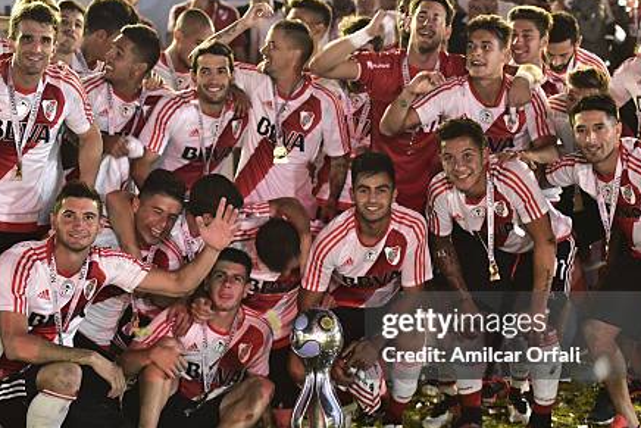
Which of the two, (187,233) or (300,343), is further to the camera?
(187,233)

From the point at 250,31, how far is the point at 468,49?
5.86 metres

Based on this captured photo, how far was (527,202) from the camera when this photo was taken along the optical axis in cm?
1103

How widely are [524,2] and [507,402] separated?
6.42m

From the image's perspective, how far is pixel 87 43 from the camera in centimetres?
1295

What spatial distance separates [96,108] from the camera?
1179 cm

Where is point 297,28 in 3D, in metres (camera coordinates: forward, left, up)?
(12.16, 0.10, 0.85)

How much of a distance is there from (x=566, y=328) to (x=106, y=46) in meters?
2.62

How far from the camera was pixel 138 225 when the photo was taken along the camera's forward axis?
36.6 ft

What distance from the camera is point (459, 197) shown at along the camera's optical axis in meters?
11.2

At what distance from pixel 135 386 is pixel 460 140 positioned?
5.54ft

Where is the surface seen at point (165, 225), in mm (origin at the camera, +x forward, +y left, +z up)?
(11062, 649, -49)

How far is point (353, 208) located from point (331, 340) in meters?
1.87

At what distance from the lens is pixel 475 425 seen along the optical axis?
11332 millimetres

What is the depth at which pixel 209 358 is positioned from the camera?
35.4 feet

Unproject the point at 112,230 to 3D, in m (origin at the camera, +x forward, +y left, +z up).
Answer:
(11.22, 0.88, -0.07)

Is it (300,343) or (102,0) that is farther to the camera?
(102,0)

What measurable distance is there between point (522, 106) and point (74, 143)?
202 cm

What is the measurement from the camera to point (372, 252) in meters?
11.2

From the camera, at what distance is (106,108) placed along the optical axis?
11789 mm
